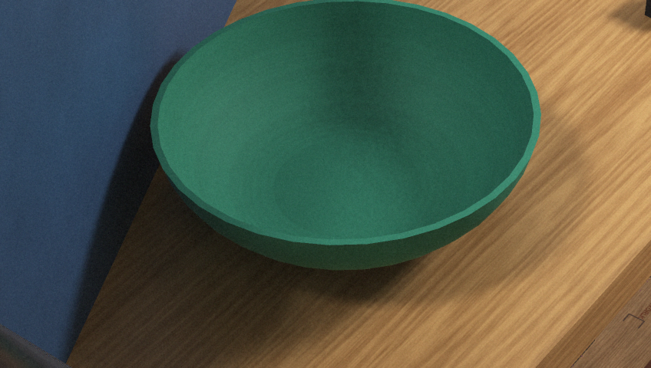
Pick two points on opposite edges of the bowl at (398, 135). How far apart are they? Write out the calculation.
Actual size: about 15.4 cm
Edge pixels: (151, 135), (538, 135)
Size in pixels = 538 - 151 = 387 px
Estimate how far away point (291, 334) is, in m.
0.57
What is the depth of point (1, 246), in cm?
49.2
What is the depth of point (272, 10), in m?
0.66
